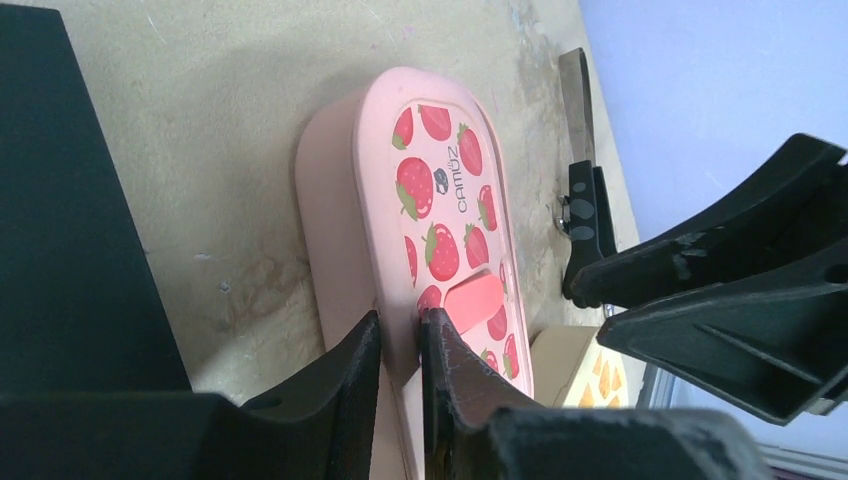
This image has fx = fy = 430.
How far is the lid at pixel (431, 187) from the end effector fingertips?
4.7 cm
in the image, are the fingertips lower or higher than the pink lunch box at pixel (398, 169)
Lower
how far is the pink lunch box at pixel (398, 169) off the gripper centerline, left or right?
Left by 0.3 cm
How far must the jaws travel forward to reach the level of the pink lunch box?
3.6 cm
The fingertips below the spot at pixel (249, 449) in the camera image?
No
